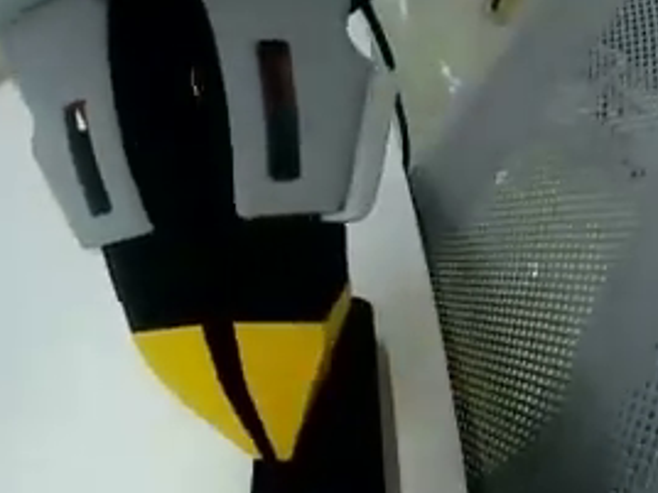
How far away from the viewer does point x=261, y=111 sit? Use mm. -> Roughly 99 mm
Compare point x=28, y=84 with point x=92, y=339: which one is closer to the camera? -> Point x=28, y=84
For this image, determine the depth of point x=376, y=290. Use mm. -> Roughly 213 mm
I'd like the distance from the camera to point x=79, y=126. Use mm. -> Roughly 110 mm
Tell me the distance from the viewpoint to point x=6, y=351. Use mm. -> Roughly 182 mm
How far does the camera sit from point x=374, y=244? Use mm. -> Roughly 239 mm
Quick check: how far is point x=79, y=126 from point x=374, y=244? Use mm. -> Roughly 153 mm
